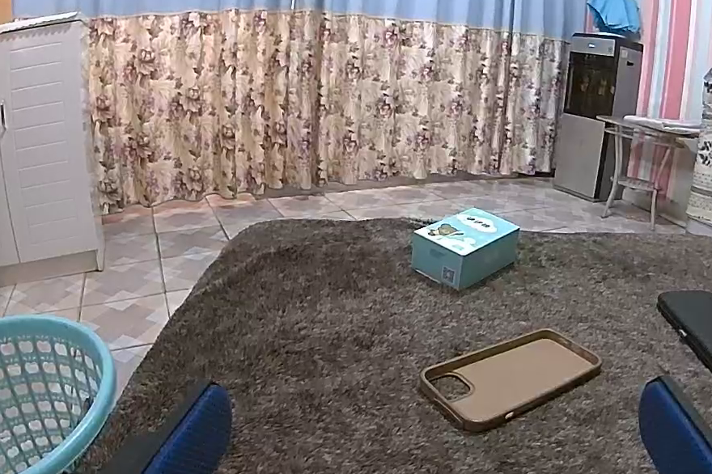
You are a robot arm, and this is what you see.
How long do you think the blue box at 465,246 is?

125 mm

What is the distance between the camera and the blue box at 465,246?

524 mm

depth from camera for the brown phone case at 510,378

390 mm

